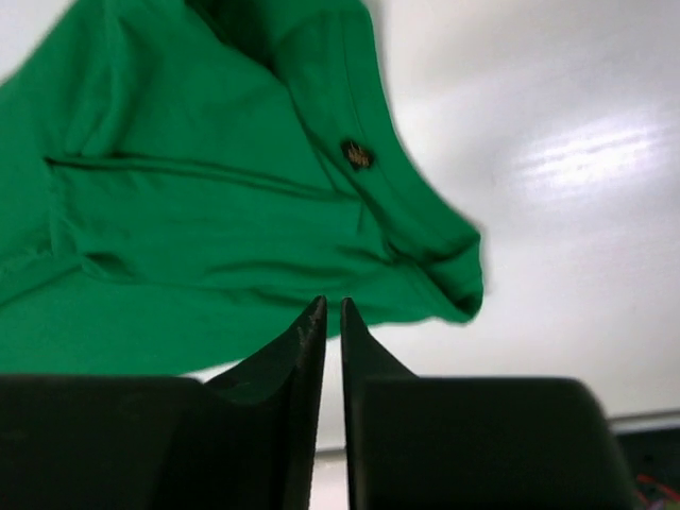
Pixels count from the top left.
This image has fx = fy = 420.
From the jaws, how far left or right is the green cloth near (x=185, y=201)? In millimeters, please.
left 90 mm
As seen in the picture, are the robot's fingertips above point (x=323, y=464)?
yes
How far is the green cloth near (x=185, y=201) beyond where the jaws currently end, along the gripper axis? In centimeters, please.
about 9.5 cm
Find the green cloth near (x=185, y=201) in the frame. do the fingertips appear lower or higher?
lower
